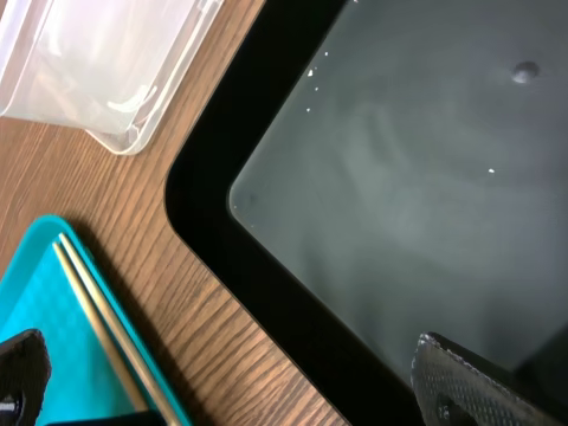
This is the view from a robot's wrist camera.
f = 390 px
### How much should the claw move across and up or down to aim at the wooden chopstick located at (x=135, y=397)? Use cm.
left 5.9; down 13.5

### Does the TCP fall short of the wooden chopstick located at (x=135, y=397) after 13 cm along its heading?
no

### does the teal tray located at (x=33, y=303) fall within 20 cm of gripper tips
no

